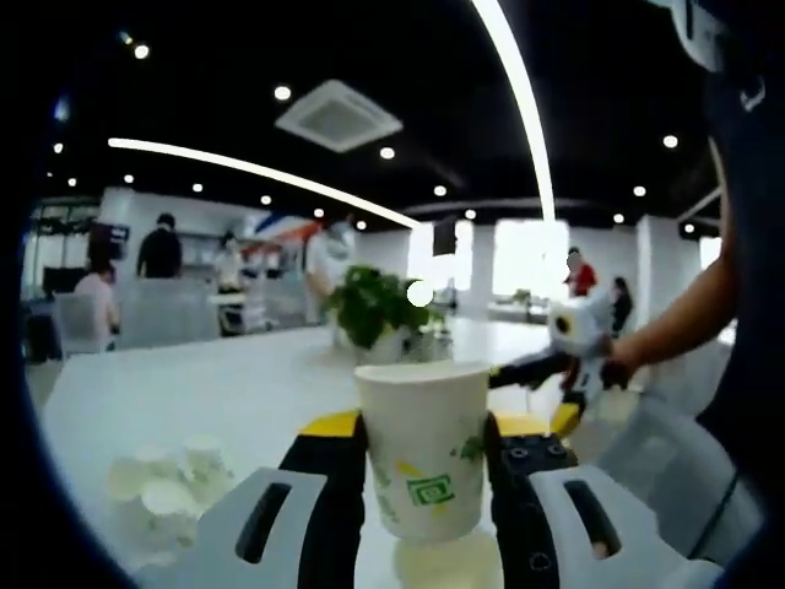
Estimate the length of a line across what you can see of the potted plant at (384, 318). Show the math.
True size ~ 33.0 cm
Edges: (350, 269), (407, 350)
Size in the image = sqrt((407 - 350)**2 + (350 - 269)**2) = 99 px
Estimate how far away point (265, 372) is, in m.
0.611
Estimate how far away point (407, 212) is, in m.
5.466
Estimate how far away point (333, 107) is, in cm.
166.1
